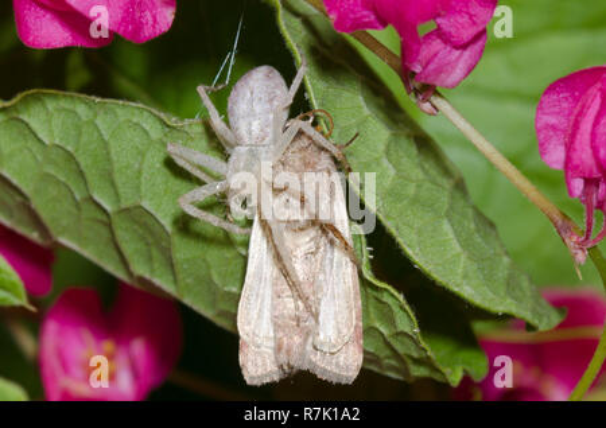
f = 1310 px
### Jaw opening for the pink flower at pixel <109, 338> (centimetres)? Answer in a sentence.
To fit around the pink flower at pixel <109, 338>, the fingers should spread 1.2cm.

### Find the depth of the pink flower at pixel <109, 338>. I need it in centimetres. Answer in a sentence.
The photo places the pink flower at pixel <109, 338> at a depth of 10.9cm.

